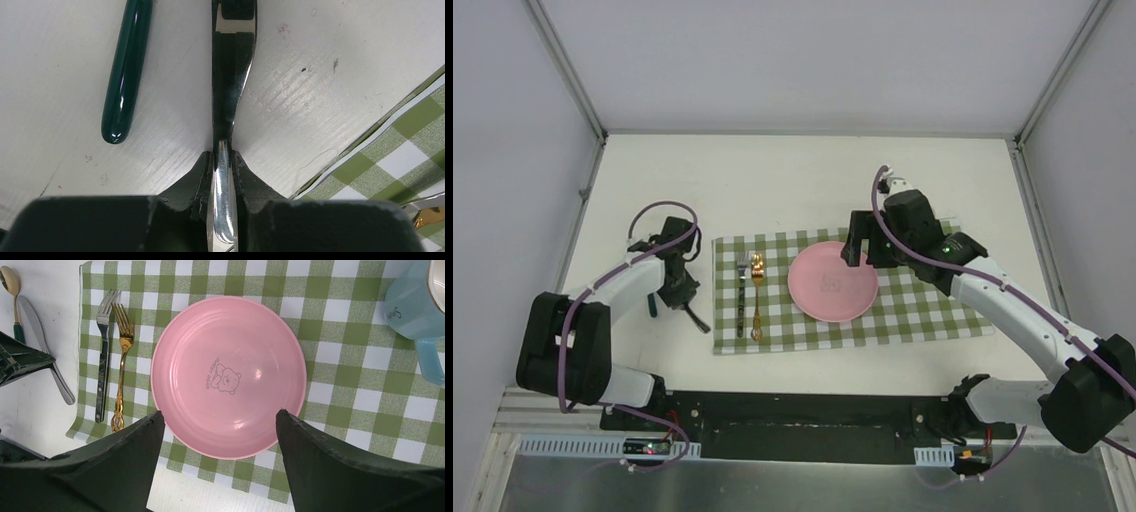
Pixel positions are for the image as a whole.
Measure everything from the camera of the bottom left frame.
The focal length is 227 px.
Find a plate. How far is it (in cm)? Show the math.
Position in the image: (228, 376)
Endpoints: (179, 440), (275, 313)
Size in the image = √((275 − 179)² + (440 − 313)²) = 159 px
Physical size ≈ 20.0 cm
Depth = focal length × physical size / size in the image = 227 × 20.0 / 159 = 28.6 cm
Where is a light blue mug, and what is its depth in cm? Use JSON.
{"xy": [420, 307], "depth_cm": 15.6}
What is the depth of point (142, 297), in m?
0.336
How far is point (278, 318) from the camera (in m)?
0.250
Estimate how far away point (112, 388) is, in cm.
36.9
